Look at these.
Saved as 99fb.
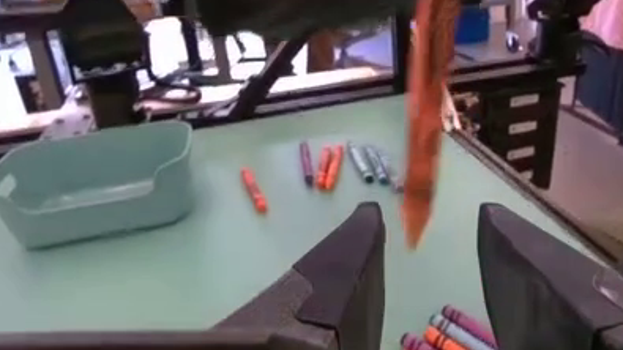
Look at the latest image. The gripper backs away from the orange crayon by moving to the left.
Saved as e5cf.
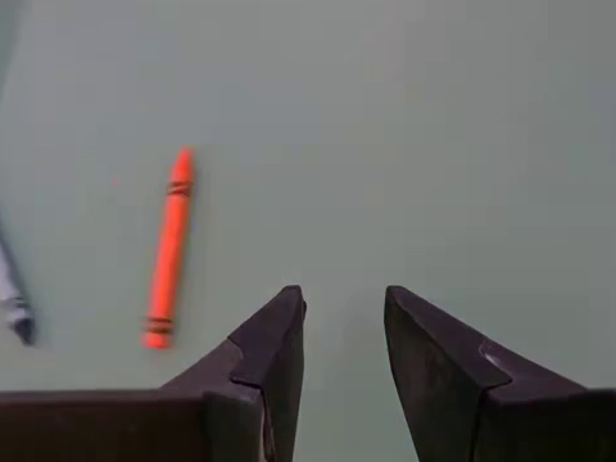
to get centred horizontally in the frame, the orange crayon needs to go right.
